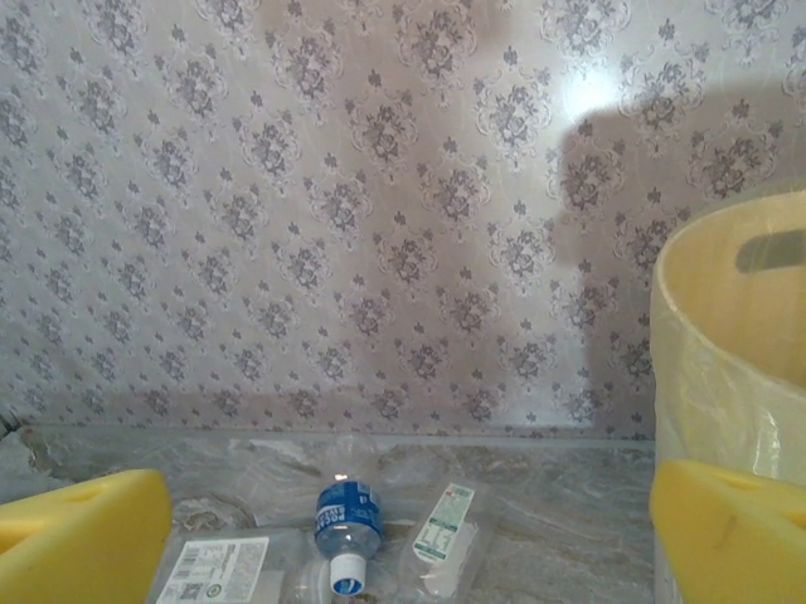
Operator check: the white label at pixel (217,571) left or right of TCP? Left
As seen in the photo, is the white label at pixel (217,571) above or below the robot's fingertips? Below
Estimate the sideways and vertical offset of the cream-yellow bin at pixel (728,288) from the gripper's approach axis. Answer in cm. Right 22.8 cm, down 6.6 cm
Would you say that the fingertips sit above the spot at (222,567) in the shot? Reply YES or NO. YES
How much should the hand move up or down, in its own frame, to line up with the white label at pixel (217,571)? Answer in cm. Down 32.8 cm
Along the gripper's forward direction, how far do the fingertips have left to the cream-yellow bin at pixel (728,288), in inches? 9.6 in
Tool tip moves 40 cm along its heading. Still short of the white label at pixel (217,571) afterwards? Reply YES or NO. NO
